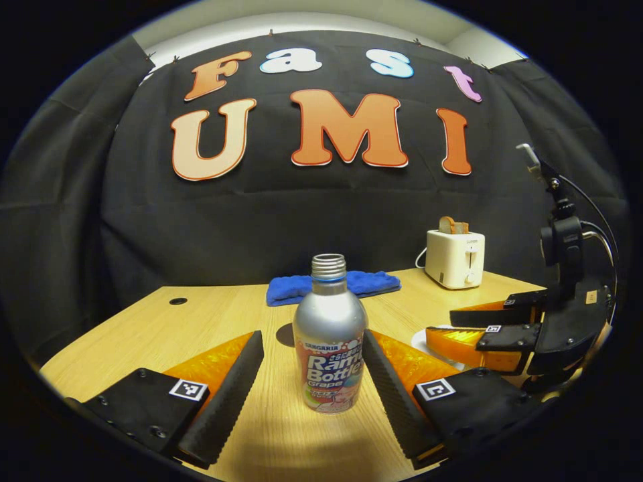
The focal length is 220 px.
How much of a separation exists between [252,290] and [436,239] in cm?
56.4

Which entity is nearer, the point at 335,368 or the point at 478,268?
the point at 335,368

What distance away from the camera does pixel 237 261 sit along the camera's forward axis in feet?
1.983

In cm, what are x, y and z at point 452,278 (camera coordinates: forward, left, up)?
(49.0, -35.3, -11.2)

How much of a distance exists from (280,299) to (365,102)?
71.4 centimetres

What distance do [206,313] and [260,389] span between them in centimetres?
28.3

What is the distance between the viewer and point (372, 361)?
0.383ft

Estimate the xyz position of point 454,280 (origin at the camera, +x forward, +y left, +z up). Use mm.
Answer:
(487, -358, -118)

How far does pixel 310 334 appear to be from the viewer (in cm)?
13.5

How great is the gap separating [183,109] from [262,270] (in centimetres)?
74.5

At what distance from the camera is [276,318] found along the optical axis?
39.8 centimetres

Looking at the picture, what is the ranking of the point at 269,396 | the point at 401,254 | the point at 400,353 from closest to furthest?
the point at 400,353 → the point at 269,396 → the point at 401,254

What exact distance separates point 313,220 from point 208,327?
16.40 inches

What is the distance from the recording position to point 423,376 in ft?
0.256

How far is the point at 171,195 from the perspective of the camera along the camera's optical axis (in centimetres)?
53.7

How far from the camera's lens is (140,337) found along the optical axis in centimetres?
25.7

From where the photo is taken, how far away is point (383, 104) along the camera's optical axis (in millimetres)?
549

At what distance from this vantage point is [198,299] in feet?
1.584

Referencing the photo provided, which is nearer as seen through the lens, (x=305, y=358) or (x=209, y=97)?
(x=305, y=358)

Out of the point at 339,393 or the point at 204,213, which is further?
the point at 204,213

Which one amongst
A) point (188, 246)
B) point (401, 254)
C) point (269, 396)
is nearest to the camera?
point (269, 396)

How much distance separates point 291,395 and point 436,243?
22.83 inches

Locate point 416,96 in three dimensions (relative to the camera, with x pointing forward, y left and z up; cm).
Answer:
(56.0, -36.4, 61.0)
